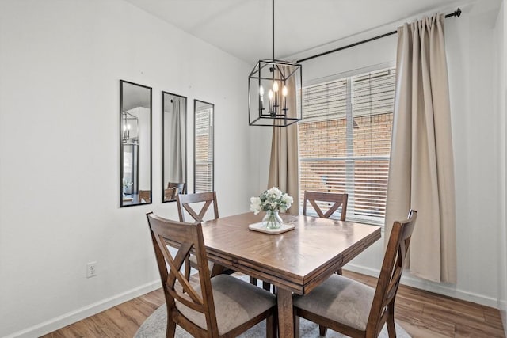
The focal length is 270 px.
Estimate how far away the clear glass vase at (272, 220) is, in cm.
196.6
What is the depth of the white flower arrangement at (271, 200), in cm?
190.5
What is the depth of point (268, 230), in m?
1.949
